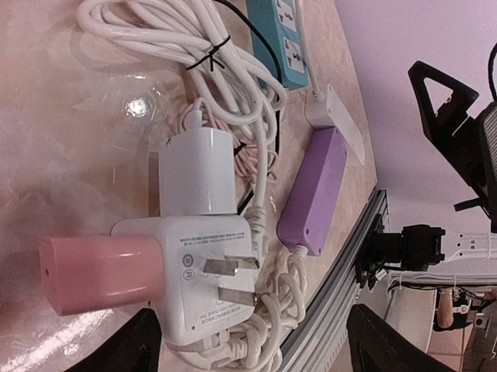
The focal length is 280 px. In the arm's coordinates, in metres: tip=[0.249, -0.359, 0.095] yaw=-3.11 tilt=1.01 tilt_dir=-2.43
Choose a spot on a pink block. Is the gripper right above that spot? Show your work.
Pink block: pixel (92, 273)
Going straight down, the gripper lands at: (204, 307)
Offset right in the image ≈ -0.047 m
Offset up in the image ≈ 0.022 m
Image right, in the arm's axes = (cos(yaw), sin(yaw)) = (cos(-3.11), sin(-3.11)) = (-1.000, -0.032)
Image up, in the arm's axes = (-sin(yaw), cos(yaw)) = (0.032, -1.000)
Move = offset right × image right + offset up × image up = -0.047 × (-1.000, -0.032) + 0.022 × (0.032, -1.000) = (0.048, -0.020) m
New position = tip + move = (0.249, -0.359) + (0.048, -0.020) = (0.297, -0.379) m
Distance to move = √(0.048² + (-0.020)²) = 0.052 m
Lined up (within 0.02 m)? 0.052 ≥ 0.02, so no
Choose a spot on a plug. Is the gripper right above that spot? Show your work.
Plug: pixel (327, 112)
Going straight down, the gripper lands at: (204, 307)
Offset right in the image ≈ 0.223 m
Offset up in the image ≈ 0.163 m
Image right, in the arm's axes = (cos(yaw), sin(yaw)) = (cos(-3.11), sin(-3.11)) = (-1.000, -0.032)
Image up, in the arm's axes = (-sin(yaw), cos(yaw)) = (0.032, -1.000)
Move = offset right × image right + offset up × image up = 0.223 × (-1.000, -0.032) + 0.163 × (0.032, -1.000) = (-0.218, -0.170) m
New position = tip + move = (0.249, -0.359) + (-0.218, -0.170) = (0.031, -0.529) m
Distance to move = √((-0.218)² + (-0.170)²) = 0.276 m
Lined up (within 0.02 m)? 0.276 ≥ 0.02, so no
